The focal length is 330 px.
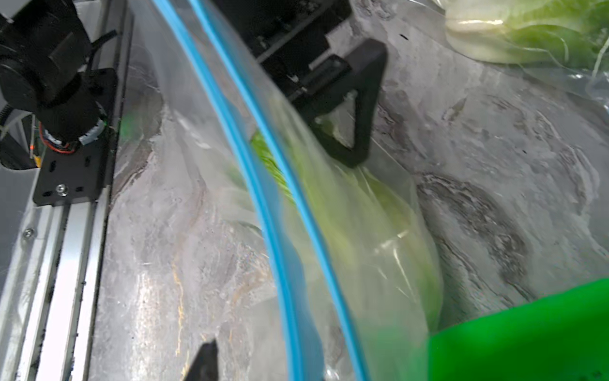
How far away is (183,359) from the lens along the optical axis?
0.26 metres

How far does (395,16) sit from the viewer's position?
0.52 m

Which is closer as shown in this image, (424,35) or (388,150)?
(388,150)

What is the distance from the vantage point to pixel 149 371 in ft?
0.84

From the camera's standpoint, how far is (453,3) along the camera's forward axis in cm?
45.6

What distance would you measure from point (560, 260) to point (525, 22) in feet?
0.81

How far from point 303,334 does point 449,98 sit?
0.41 meters

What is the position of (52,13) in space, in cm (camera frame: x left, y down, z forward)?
(23.1, -15.1, 26.2)

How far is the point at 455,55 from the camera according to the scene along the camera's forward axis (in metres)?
0.48

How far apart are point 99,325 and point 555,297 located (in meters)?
0.33

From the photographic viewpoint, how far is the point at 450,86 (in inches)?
17.44

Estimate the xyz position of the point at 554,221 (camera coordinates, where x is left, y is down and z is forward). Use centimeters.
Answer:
(-23.8, 2.7, 35.7)

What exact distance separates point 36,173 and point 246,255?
261mm

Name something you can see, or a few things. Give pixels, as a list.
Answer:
- bagged chinese cabbage (383, 243)

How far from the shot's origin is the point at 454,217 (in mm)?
349

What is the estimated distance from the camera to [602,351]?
0.28 m

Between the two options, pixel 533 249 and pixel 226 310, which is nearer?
pixel 226 310

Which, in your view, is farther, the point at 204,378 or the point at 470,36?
the point at 470,36
